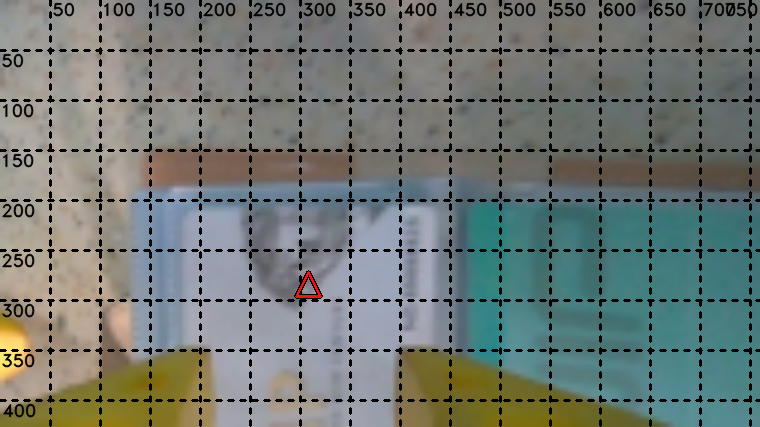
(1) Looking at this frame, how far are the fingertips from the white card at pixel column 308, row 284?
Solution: Around 1.6 in
